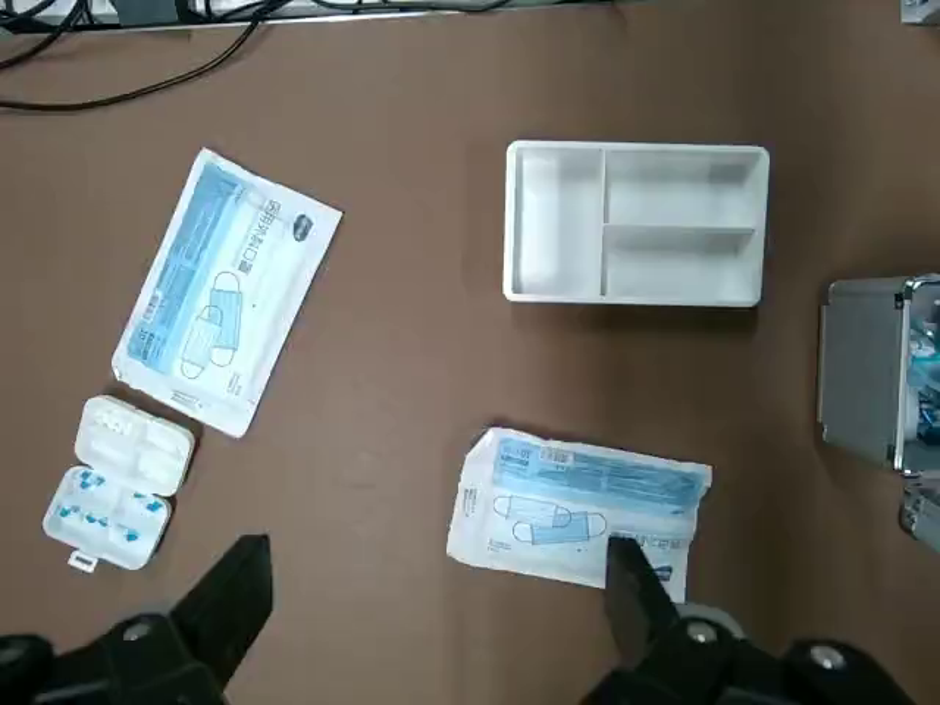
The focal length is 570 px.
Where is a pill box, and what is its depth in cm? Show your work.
Position in the image: (109, 510)
Edge pixels: (86, 572), (144, 413)
Apparent size = √((144 - 86)² + (572 - 413)²) = 169 px
Actual size ≈ 17.6 cm
Distance from the camera = focal length × actual size / apparent size = 570 × 17.6 / 169 = 59.4 cm
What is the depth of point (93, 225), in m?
0.556
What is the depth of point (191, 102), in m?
0.543
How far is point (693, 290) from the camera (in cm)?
55.1
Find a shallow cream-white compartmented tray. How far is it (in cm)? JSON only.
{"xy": [611, 221], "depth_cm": 54.9}
